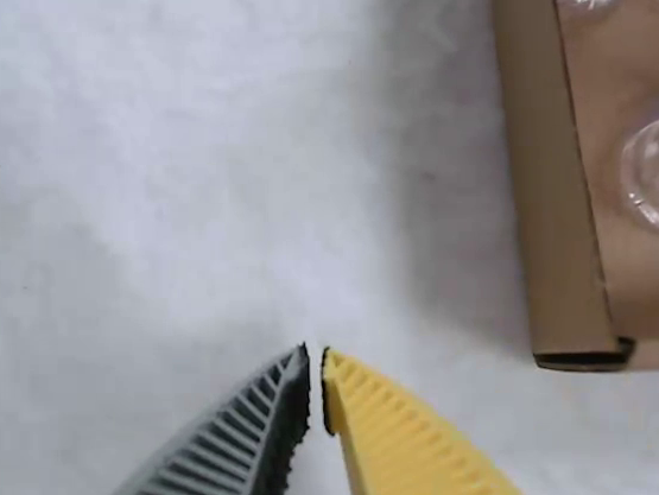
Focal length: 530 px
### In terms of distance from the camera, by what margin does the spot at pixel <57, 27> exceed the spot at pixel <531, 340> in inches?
1.2 in

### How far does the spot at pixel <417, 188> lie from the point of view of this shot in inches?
6.3 in

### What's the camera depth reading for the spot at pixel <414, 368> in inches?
5.8 in

